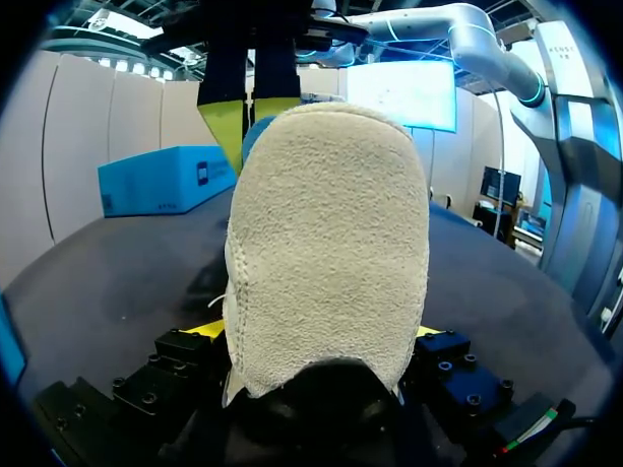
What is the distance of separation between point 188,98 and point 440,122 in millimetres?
2677

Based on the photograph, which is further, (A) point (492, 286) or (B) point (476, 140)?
(B) point (476, 140)

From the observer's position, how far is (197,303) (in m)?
0.157

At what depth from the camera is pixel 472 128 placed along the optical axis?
1.730 m

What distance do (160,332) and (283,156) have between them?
0.508ft

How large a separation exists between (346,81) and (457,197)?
1791 millimetres

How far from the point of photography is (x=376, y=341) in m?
0.056

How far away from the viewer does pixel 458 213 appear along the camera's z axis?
5.617 ft

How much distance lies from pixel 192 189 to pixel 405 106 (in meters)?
1.804

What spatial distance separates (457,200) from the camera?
2033 millimetres

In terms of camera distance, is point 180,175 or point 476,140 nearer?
point 180,175

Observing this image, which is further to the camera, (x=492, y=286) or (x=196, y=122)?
(x=196, y=122)

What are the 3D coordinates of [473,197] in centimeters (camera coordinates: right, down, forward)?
(192.6, -44.5, 201.5)

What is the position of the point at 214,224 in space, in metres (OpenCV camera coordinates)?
(-0.161, -0.015, 0.335)

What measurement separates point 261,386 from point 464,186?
105.79 inches

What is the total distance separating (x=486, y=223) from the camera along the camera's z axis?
5.808ft

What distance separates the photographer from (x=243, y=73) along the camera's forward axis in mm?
72

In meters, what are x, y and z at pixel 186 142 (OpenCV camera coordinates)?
(-1.506, -1.104, 2.110)

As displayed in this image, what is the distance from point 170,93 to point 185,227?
258.3 centimetres

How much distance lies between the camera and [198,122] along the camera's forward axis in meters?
2.119

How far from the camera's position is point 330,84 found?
192.7cm

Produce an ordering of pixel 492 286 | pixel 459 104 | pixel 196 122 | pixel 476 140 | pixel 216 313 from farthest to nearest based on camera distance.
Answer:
pixel 196 122 > pixel 476 140 > pixel 459 104 > pixel 492 286 > pixel 216 313

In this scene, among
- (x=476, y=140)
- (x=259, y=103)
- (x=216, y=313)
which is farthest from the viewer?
(x=476, y=140)
